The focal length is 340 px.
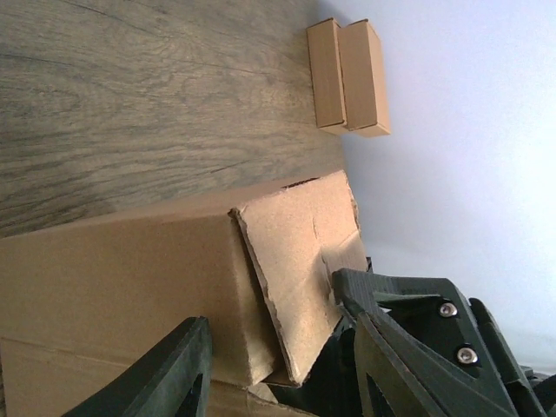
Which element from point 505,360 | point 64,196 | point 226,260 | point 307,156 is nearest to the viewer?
point 226,260

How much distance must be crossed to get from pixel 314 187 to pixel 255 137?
31.5cm

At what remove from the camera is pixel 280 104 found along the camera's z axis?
1.643ft

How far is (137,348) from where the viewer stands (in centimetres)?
11.7

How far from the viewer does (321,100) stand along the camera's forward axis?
0.605 m

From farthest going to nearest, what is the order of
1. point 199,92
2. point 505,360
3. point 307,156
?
point 307,156 → point 199,92 → point 505,360

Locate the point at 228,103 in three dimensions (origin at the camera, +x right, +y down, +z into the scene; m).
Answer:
(-0.062, -0.124, 0.393)

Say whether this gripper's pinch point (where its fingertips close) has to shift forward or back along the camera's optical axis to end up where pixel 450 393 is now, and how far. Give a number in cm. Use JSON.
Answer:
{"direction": "back", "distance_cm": 4.1}

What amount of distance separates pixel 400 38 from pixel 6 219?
0.694 meters

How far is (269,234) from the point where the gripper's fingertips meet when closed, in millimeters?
29

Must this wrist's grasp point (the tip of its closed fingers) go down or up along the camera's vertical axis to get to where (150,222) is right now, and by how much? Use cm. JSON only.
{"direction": "up", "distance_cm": 3.1}

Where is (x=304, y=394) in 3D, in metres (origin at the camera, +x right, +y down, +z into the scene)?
(0.010, 0.082, 0.150)

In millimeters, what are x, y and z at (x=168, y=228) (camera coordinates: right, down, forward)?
(-34, 5, 102)

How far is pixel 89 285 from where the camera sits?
12.8 centimetres

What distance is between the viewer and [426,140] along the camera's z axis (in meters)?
0.683

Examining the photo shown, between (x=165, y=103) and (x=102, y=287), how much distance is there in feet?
0.753

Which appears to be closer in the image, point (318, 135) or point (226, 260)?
point (226, 260)

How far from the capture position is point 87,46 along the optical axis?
0.250 meters

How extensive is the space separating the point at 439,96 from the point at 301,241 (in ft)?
2.149

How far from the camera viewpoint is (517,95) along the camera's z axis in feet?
1.960

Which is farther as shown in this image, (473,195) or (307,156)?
(473,195)

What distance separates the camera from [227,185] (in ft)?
1.238

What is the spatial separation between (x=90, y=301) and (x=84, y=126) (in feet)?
0.538

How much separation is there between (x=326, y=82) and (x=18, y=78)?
479 millimetres

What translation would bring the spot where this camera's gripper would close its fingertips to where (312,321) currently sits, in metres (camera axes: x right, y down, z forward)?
(0.010, 0.002, 0.019)

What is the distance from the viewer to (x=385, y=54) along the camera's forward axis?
0.676 metres

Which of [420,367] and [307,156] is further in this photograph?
[307,156]
